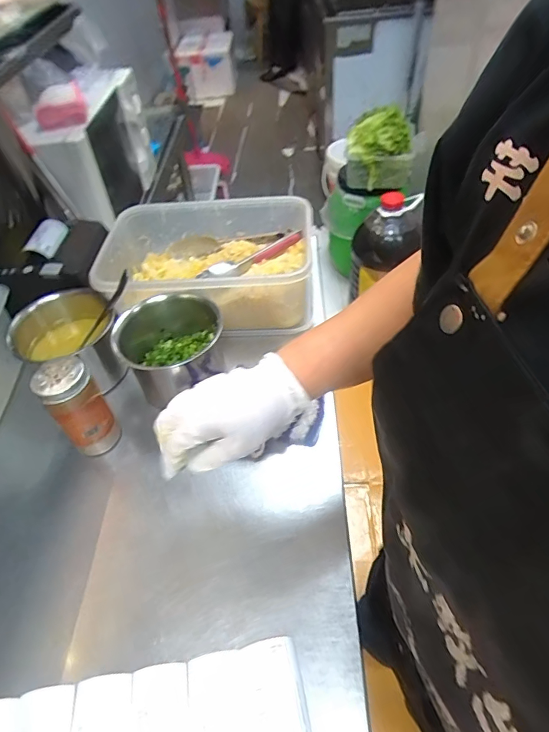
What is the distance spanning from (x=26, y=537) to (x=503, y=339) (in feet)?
1.707

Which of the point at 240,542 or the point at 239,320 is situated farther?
the point at 239,320

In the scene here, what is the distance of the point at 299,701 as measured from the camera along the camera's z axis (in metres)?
0.370

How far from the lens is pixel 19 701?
37.5cm

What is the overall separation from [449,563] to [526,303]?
0.111 metres

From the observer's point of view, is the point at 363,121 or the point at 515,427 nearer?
the point at 515,427

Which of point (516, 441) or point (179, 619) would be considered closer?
point (516, 441)

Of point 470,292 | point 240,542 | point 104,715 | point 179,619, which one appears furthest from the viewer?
point 240,542

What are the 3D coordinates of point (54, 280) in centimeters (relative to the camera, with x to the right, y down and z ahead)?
(-31.9, -12.4, 64.0)

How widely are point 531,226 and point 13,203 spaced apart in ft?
2.850

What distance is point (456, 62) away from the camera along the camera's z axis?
1.494 metres

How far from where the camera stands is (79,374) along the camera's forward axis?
48.3cm

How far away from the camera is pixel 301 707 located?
1.205ft

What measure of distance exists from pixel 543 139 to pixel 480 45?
1744 mm

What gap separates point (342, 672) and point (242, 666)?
86mm

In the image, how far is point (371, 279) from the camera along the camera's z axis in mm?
1590

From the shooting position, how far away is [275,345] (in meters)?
0.661

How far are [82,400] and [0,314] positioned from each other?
24.8 centimetres

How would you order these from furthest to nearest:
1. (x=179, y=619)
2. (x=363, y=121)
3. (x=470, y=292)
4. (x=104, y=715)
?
(x=363, y=121) > (x=179, y=619) > (x=104, y=715) > (x=470, y=292)

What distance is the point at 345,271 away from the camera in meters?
1.911

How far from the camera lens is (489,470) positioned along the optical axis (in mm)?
171

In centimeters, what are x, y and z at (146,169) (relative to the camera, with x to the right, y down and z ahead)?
(-34.6, -53.3, 119.9)

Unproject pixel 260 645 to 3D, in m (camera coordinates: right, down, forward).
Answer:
(-0.013, 0.244, 0.387)
